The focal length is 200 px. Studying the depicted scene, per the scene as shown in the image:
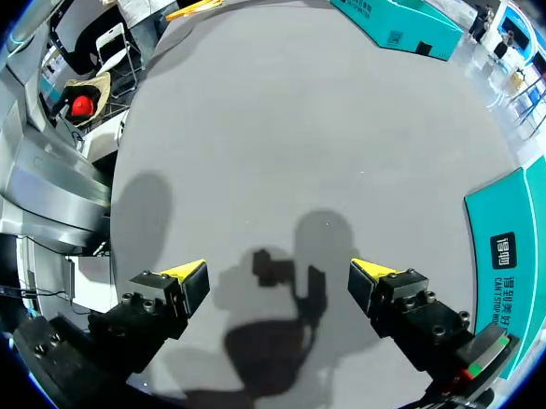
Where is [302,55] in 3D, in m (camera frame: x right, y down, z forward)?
(0.059, -0.304, 0.319)

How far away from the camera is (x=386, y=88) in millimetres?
284

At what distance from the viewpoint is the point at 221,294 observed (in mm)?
227

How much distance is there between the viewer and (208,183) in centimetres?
26.5

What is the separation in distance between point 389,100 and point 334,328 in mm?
375

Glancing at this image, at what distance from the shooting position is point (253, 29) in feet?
1.194

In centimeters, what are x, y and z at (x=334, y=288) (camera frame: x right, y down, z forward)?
(7.4, 10.3, 21.8)

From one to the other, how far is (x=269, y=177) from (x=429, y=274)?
0.272m

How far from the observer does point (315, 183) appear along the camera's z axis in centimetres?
25.2

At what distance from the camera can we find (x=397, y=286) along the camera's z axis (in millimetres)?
59

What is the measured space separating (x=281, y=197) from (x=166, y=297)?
0.654 feet

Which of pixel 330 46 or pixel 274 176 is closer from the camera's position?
pixel 274 176

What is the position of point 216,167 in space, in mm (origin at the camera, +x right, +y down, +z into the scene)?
(-81, -52, 270)

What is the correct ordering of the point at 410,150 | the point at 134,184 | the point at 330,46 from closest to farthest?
the point at 410,150, the point at 134,184, the point at 330,46

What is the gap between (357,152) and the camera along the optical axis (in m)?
0.257

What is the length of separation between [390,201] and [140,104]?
1.694ft

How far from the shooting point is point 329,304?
0.214 m

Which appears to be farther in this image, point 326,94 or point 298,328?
point 326,94

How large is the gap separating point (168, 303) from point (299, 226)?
19.1cm

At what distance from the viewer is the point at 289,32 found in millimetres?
348

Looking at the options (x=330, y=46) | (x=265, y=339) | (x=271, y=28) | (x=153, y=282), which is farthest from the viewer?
(x=271, y=28)

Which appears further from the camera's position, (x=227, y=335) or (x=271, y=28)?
(x=271, y=28)

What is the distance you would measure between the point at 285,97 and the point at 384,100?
0.590 ft
